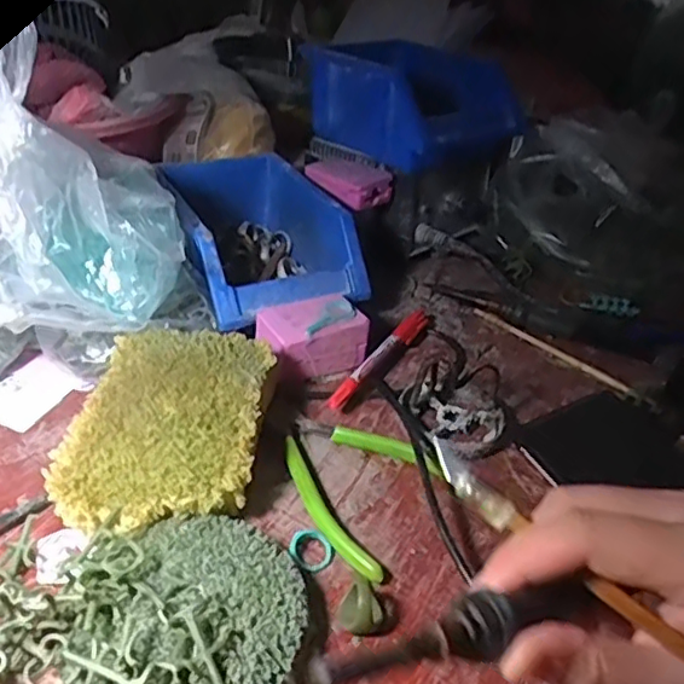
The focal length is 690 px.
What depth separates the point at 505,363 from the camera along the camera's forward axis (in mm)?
518

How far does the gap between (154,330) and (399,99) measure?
273 mm

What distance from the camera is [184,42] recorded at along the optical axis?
30.82 inches

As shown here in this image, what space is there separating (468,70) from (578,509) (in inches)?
20.35

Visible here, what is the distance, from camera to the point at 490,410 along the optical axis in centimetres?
45.0

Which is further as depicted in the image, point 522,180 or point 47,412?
point 522,180

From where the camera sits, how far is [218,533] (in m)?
0.339

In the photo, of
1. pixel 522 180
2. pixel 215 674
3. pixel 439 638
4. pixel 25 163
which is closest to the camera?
pixel 439 638

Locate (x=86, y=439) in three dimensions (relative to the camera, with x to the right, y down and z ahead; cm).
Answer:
(-13.1, 5.0, 35.6)

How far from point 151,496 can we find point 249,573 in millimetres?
64

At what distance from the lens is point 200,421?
37.0 centimetres

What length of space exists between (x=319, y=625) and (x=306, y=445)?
0.123 m

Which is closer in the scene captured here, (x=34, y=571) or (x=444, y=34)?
(x=34, y=571)

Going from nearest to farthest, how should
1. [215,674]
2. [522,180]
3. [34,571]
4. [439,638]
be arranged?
[439,638] → [215,674] → [34,571] → [522,180]

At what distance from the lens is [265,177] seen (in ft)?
2.006

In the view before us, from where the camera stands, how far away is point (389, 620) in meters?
0.329

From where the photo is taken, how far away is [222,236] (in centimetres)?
58.0

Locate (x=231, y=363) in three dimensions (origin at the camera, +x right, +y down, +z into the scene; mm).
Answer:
(-65, 12, 408)

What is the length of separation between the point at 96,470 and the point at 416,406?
204 millimetres

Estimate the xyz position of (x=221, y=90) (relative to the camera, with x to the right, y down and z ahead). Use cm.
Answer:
(-11.1, -23.3, 64.1)

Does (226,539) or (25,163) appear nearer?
(226,539)

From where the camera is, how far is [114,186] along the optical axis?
44.2cm

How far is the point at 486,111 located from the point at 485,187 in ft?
0.233
